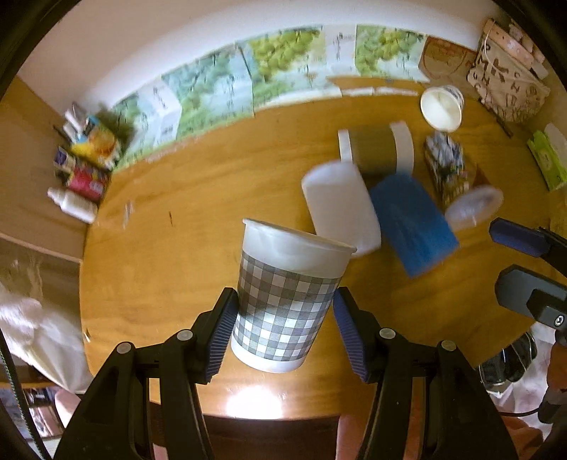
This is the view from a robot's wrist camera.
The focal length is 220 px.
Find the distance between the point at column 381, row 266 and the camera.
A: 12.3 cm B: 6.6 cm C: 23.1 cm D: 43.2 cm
C: 23.1 cm
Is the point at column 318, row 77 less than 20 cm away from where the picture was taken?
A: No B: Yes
A: No
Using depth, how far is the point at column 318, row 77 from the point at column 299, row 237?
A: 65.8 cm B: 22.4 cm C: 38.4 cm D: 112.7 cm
C: 38.4 cm
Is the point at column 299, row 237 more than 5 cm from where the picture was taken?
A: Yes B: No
A: Yes
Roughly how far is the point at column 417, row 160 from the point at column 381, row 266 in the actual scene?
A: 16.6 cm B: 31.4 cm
A: 16.6 cm
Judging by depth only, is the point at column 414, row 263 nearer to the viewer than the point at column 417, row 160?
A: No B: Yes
B: Yes
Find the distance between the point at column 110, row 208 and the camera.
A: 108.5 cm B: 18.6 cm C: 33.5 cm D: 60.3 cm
C: 33.5 cm
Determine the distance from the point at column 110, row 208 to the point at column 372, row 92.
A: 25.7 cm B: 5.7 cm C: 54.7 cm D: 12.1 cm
C: 54.7 cm
